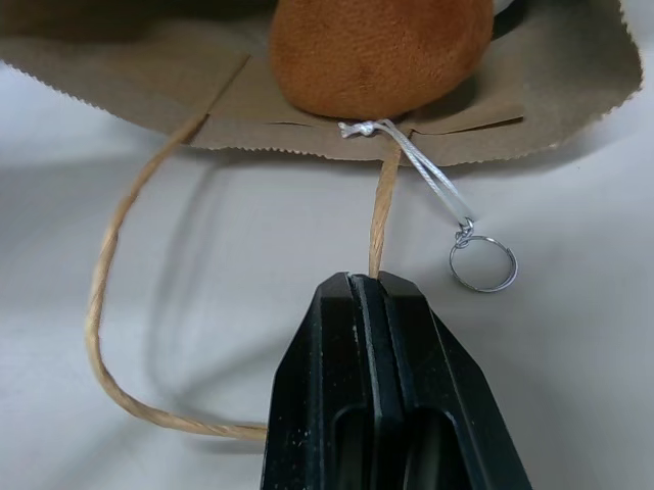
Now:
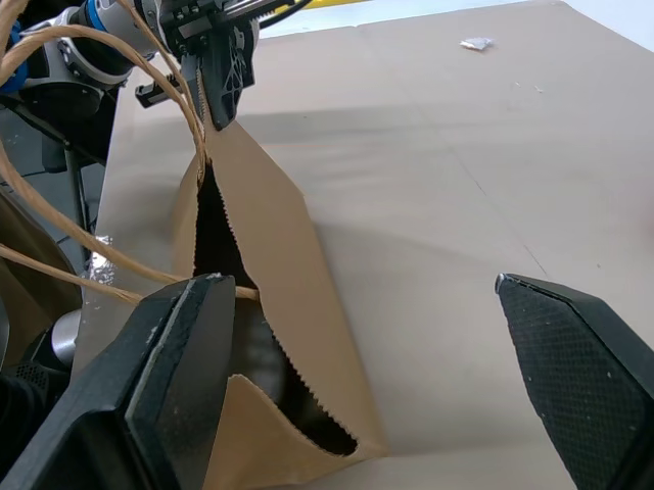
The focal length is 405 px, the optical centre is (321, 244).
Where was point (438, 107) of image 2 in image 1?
out of view
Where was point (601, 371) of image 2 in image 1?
on the gripper
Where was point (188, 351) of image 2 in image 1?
on the gripper
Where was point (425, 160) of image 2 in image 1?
out of view
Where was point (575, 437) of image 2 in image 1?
on the gripper
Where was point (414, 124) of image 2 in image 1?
out of view
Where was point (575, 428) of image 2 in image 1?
on the gripper
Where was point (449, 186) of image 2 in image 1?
out of view
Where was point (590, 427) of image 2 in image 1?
on the gripper
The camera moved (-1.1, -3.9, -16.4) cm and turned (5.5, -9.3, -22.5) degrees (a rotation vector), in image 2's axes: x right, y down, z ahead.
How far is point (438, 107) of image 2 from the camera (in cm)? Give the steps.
Same point in image 1: out of view, so can't triangulate
Estimated depth ≈ 47.8 cm
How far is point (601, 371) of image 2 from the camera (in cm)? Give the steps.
Same point in image 1: it moves with the camera, so can't triangulate
Estimated depth ≈ 6.5 cm
